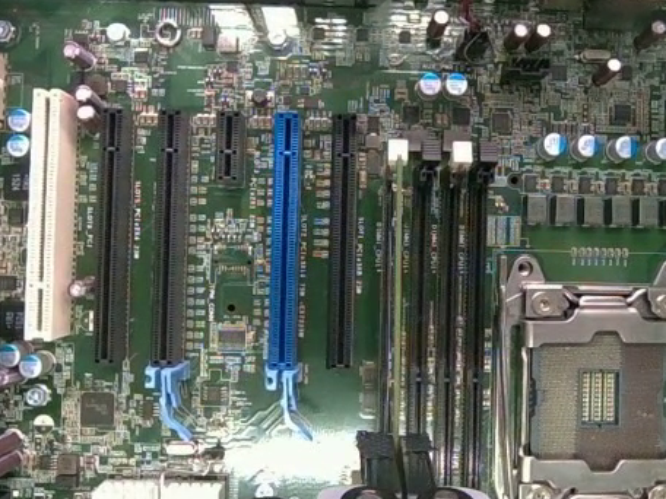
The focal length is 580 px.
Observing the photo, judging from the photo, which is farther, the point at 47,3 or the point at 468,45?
the point at 47,3

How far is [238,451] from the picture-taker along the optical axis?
21.2 cm

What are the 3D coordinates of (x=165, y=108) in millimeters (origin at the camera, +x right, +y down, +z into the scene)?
(-61, -52, 213)

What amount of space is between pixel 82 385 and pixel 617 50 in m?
0.23

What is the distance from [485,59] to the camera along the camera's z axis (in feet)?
0.69

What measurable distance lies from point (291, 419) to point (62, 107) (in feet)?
0.44

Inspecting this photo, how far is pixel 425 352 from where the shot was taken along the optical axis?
0.682ft

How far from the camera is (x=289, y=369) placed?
0.20 m

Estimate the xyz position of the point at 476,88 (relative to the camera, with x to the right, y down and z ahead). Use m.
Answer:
(0.054, -0.060, 0.210)

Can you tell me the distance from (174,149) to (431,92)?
0.09 meters

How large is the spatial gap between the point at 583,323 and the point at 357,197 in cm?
9.3

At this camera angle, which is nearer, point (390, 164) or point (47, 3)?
point (390, 164)

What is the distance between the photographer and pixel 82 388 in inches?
8.43

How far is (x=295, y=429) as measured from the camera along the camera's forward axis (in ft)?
0.64

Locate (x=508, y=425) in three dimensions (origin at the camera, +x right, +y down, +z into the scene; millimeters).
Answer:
(64, 64, 207)

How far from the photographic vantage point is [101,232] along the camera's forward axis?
20.6 centimetres

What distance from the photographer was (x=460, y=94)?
0.20 m

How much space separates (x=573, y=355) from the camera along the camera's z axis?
0.676 ft

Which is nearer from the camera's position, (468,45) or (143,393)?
(468,45)

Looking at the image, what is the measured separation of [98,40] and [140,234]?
0.241ft

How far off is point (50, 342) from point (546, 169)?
192 mm
